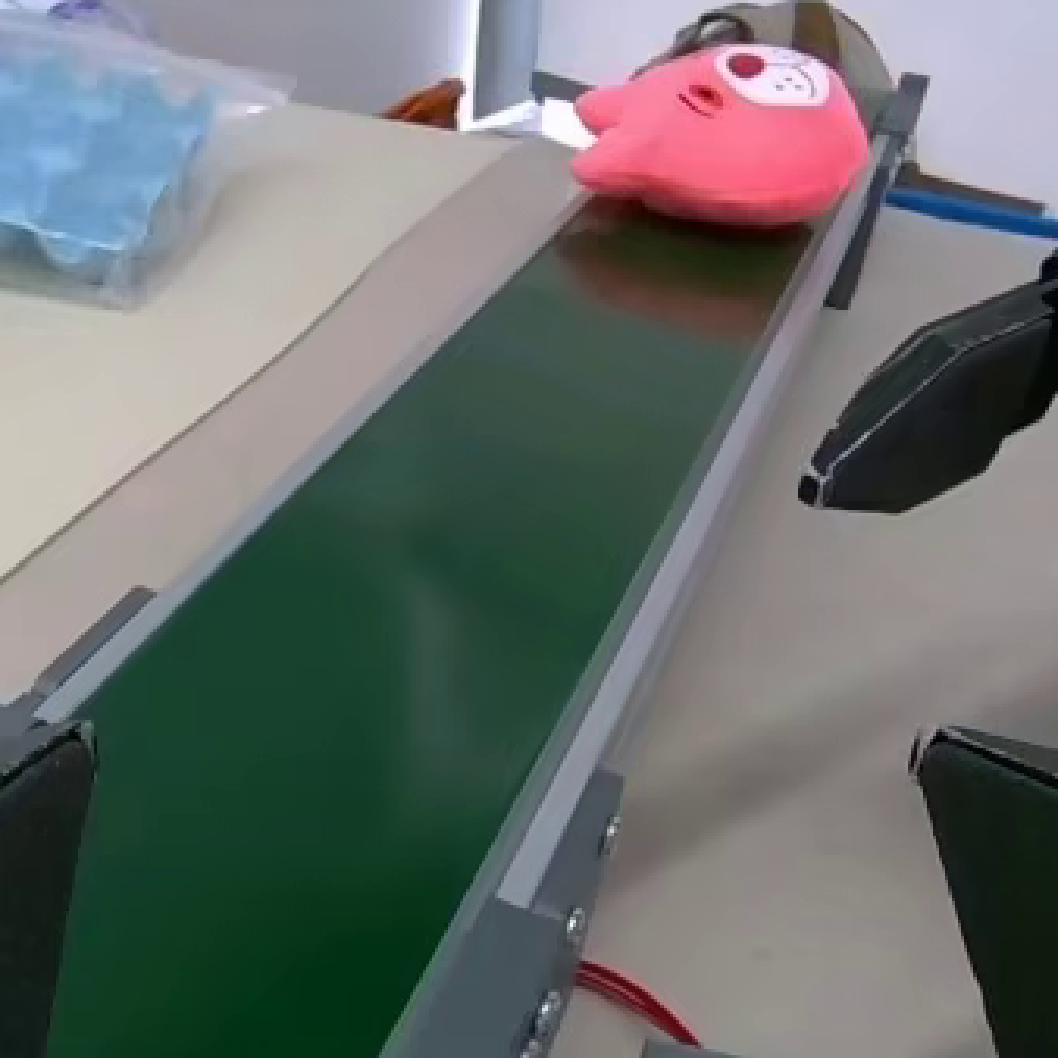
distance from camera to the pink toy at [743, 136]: 0.411 m
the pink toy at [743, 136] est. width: 0.062 m
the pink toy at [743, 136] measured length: 0.091 m
